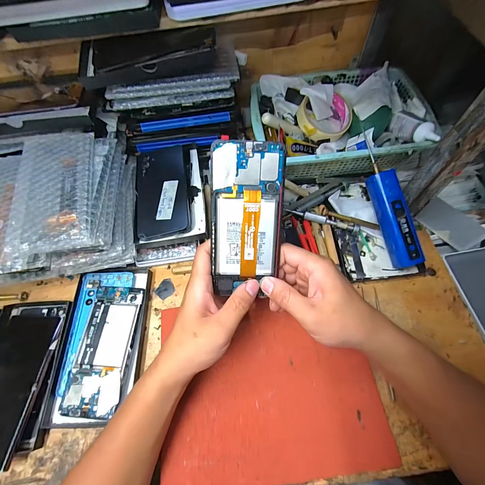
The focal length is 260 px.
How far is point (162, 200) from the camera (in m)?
0.394
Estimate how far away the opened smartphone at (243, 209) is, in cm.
26.6
